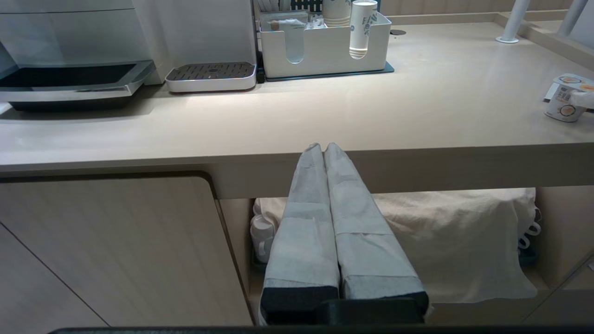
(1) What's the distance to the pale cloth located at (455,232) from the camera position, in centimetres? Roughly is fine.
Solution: 78 centimetres
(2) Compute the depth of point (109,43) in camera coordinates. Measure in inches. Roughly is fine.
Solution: 24 inches
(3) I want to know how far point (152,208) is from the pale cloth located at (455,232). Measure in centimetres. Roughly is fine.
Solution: 72 centimetres
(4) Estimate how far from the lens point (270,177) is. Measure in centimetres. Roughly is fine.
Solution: 51 centimetres
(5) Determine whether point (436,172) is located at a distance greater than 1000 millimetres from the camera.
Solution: no
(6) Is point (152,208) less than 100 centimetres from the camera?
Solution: yes
